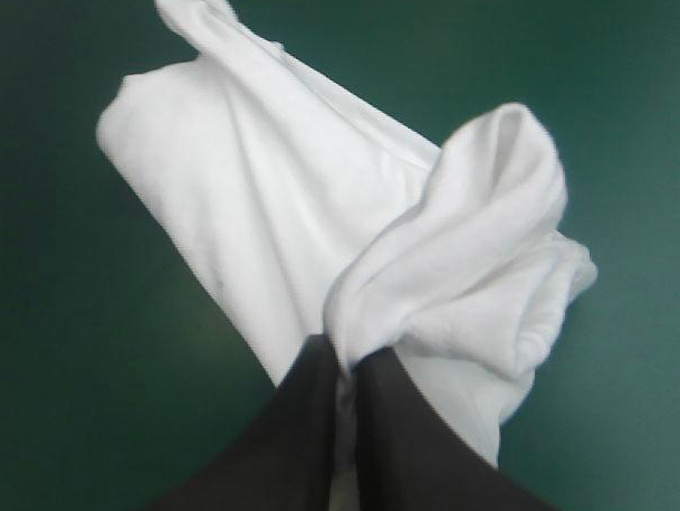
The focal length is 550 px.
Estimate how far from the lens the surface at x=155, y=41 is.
396 mm or so.
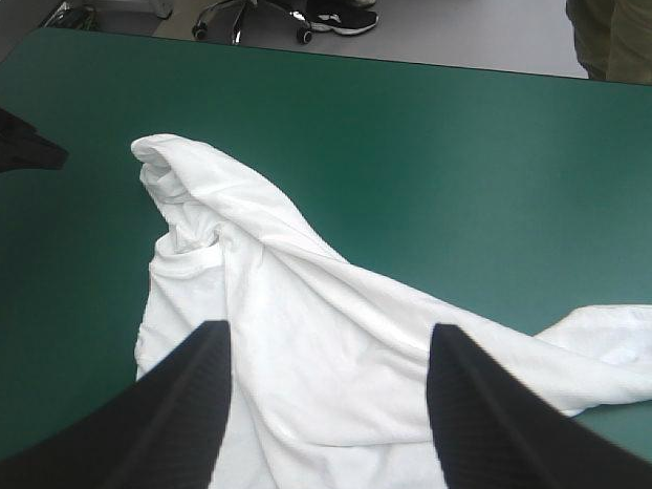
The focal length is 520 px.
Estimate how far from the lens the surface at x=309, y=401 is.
466 mm or so.
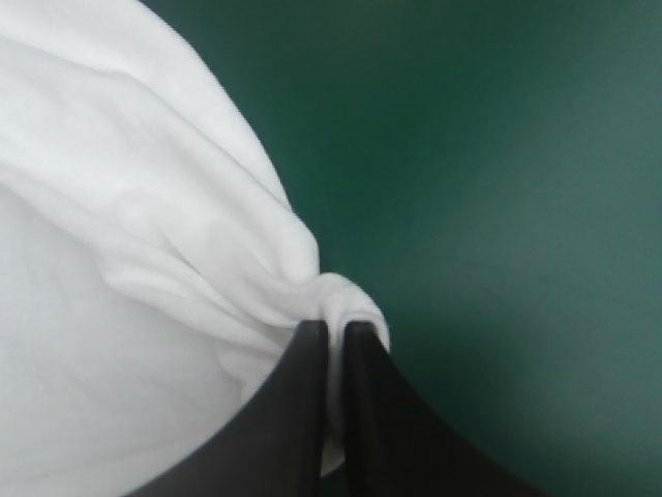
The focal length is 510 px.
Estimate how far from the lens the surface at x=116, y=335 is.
145 mm or so.
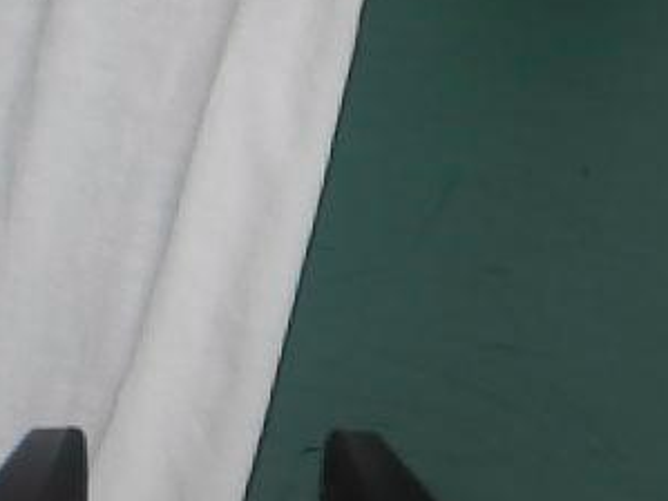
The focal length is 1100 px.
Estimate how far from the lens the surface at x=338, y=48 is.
323 mm or so.
